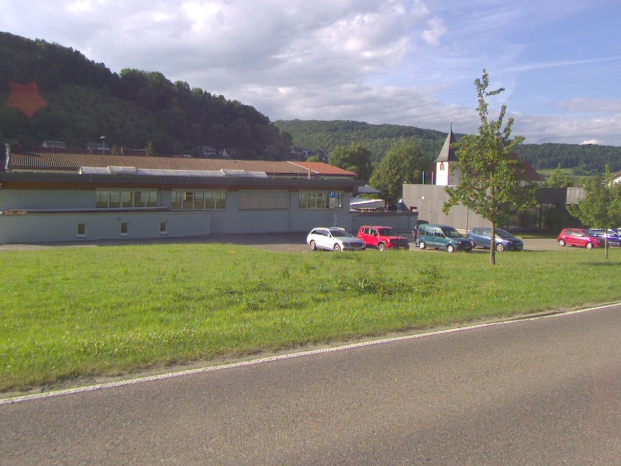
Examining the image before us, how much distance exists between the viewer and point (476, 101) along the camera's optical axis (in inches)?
795

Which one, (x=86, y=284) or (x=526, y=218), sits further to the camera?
(x=526, y=218)

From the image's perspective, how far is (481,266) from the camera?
1727cm

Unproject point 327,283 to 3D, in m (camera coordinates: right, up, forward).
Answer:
(0.36, -1.11, 11.74)

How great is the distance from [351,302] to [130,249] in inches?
670

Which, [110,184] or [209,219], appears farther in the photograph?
[209,219]

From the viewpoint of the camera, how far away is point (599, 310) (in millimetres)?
8265

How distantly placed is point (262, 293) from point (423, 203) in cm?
5693

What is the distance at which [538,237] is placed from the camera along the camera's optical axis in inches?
1921

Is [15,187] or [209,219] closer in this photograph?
[15,187]

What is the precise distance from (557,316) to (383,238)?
24997 mm

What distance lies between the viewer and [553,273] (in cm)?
1469

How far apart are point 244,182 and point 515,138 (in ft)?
94.1

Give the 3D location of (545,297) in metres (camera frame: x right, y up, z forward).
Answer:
(4.10, -1.07, 9.52)

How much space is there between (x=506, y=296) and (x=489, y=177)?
452 inches

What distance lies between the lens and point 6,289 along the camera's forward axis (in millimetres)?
10757

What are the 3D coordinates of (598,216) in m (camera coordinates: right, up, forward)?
(14.27, 0.82, 27.17)

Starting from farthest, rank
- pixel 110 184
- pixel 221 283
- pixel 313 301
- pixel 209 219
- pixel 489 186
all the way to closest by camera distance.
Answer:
pixel 209 219
pixel 110 184
pixel 489 186
pixel 221 283
pixel 313 301

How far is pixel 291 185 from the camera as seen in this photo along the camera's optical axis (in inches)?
1831

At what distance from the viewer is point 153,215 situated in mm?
38243

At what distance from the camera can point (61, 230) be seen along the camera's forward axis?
34.3m

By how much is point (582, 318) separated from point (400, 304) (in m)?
2.53

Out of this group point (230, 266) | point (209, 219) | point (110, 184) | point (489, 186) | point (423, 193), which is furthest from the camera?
point (423, 193)
